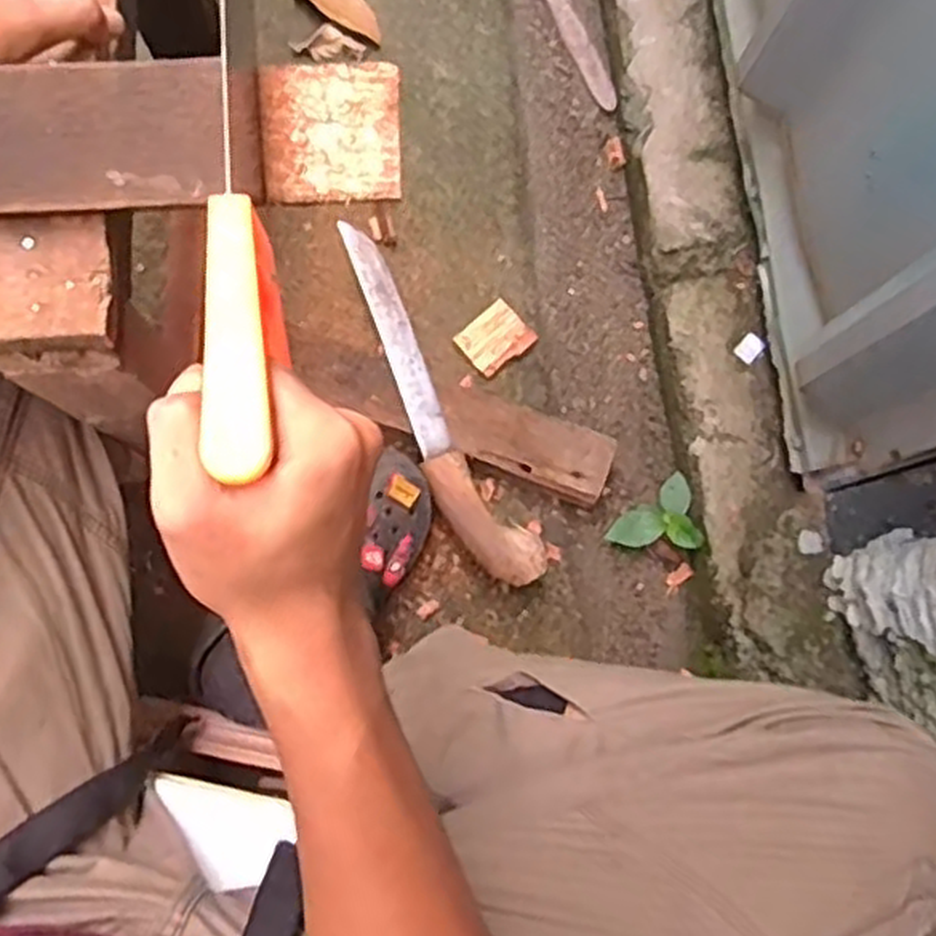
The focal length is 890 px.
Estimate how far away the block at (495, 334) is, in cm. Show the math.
Edge pixels: (469, 364), (521, 318)
Physical size ≈ 6.6 cm
Apparent size = √((521 − 469)² + (364 − 318)²) = 69 px
Depth = focal length × physical size ÷ apparent size = 890 × 6.6 ÷ 69 = 85.1 cm
